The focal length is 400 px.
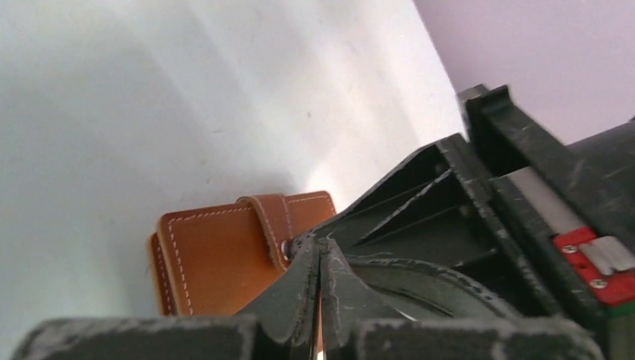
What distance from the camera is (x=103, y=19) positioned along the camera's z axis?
0.16 meters

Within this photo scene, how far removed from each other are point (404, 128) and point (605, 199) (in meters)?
0.28

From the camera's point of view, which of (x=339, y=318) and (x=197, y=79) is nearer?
(x=339, y=318)

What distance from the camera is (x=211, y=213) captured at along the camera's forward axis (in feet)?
0.51

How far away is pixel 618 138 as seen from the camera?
0.381 ft

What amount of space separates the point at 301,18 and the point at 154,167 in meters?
0.17

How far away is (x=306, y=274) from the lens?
0.340ft

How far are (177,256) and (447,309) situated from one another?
0.304 feet

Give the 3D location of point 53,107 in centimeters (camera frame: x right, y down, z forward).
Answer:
(-9.2, -2.5, 14.1)

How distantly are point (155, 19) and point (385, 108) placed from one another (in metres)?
0.21

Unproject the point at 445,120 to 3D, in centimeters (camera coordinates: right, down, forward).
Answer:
(14.8, -6.8, 46.0)

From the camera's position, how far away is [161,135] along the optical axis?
171 millimetres

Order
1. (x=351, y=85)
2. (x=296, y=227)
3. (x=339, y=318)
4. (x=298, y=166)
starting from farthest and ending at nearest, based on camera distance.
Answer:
(x=351, y=85), (x=298, y=166), (x=296, y=227), (x=339, y=318)

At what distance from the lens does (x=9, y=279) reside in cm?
11.8

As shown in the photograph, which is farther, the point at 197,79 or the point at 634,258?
the point at 197,79

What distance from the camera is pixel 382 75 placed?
0.36 m

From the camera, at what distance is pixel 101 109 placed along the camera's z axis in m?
0.15

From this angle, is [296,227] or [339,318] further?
[296,227]

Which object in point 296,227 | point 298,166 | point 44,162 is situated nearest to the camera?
point 44,162

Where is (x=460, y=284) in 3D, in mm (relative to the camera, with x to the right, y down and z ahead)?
(38, 28, 105)

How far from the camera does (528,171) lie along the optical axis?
0.11 metres

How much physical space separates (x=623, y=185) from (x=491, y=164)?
4.5cm

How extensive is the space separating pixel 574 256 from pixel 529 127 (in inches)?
2.07
